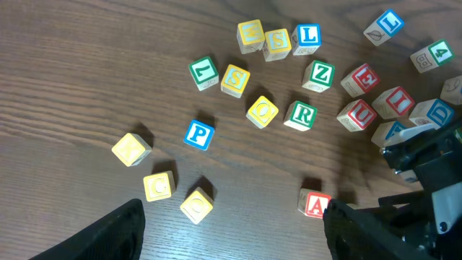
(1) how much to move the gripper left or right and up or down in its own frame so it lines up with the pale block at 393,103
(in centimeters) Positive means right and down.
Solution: (21.2, 3.1)
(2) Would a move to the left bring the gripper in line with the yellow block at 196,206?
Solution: yes
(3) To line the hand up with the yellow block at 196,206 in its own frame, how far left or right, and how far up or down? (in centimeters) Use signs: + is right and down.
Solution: (-4.3, 13.6)
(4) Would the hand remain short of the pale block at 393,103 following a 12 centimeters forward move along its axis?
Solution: yes
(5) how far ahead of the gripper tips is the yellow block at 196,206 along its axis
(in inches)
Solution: 5.6
